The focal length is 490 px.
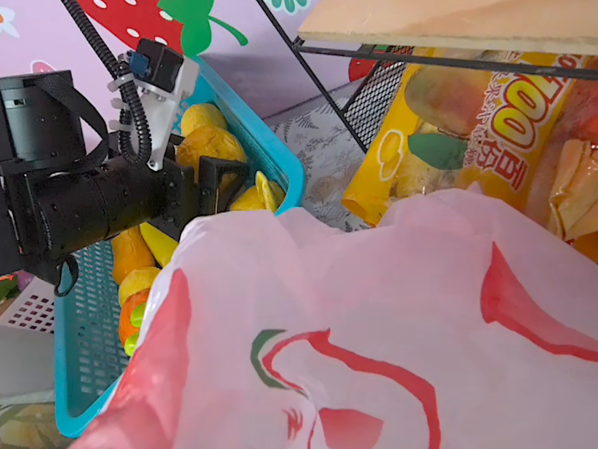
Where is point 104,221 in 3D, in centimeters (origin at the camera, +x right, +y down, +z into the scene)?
(-13.6, -0.2, 32.4)

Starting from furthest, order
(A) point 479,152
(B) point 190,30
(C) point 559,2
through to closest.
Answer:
(B) point 190,30, (A) point 479,152, (C) point 559,2

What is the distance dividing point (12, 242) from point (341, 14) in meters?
0.24

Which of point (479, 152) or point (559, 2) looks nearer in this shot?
point (559, 2)

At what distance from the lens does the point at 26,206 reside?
0.933 ft

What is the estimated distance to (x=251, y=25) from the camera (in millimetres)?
542

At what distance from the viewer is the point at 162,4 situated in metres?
0.54

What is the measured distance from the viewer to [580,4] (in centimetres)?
19.0

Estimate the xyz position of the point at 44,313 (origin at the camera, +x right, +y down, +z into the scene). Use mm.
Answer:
(-297, 96, 540)

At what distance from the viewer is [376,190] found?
34.1cm

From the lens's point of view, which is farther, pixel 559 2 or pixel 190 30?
pixel 190 30

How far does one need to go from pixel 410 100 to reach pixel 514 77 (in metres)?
0.08

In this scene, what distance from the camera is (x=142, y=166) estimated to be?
0.35 m

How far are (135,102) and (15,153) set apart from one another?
0.295ft

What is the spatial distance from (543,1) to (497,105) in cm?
7.8

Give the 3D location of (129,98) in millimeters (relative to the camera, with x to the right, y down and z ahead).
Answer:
(-123, -85, 336)

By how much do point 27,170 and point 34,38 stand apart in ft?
1.42

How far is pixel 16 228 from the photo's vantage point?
28.3cm

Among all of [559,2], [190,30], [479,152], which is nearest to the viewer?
[559,2]

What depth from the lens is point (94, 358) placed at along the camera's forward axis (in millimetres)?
417

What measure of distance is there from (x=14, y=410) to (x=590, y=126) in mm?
457

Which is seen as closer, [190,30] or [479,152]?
[479,152]

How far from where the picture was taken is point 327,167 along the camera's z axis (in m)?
0.50
